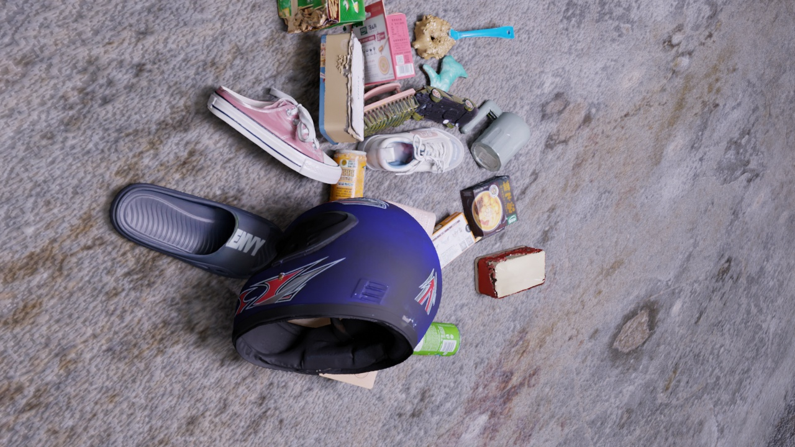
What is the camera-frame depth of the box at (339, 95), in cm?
93.2
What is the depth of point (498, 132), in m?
1.149
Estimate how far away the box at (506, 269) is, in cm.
126.0
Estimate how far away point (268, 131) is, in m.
0.851
